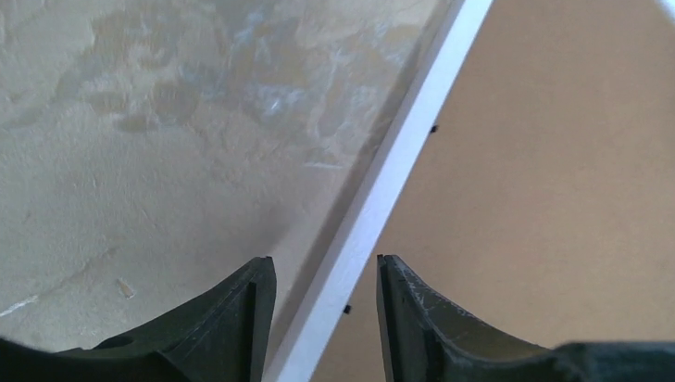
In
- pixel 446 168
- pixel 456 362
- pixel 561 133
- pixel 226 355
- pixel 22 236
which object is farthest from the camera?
pixel 561 133

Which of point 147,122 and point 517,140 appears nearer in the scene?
point 147,122

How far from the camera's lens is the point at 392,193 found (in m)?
0.196

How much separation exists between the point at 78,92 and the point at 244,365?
0.127 meters

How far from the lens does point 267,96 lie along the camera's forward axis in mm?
185

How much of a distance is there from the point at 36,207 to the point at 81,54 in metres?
0.062

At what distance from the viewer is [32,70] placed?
0.153m

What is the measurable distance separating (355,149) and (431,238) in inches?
2.44

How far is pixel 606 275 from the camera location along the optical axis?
26.3cm

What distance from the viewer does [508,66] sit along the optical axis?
229mm

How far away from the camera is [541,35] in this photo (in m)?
0.238

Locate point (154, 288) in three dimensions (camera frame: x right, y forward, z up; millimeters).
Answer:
(-78, 169, -41)

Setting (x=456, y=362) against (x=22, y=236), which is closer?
(x=456, y=362)

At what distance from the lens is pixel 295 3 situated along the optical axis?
0.621ft

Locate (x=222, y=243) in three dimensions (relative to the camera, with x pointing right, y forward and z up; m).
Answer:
(-0.051, 0.179, -0.023)

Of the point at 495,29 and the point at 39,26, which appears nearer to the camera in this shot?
the point at 39,26

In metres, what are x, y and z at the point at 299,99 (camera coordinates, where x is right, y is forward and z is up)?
(-0.018, 0.191, 0.043)

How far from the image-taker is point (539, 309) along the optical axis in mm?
240

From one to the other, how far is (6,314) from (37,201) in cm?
4.4

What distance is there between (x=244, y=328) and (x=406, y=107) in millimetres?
142

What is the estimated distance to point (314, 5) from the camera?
0.632 feet

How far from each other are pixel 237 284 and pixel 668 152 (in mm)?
328

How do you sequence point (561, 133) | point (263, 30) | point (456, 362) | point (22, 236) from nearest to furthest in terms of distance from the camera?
1. point (456, 362)
2. point (22, 236)
3. point (263, 30)
4. point (561, 133)
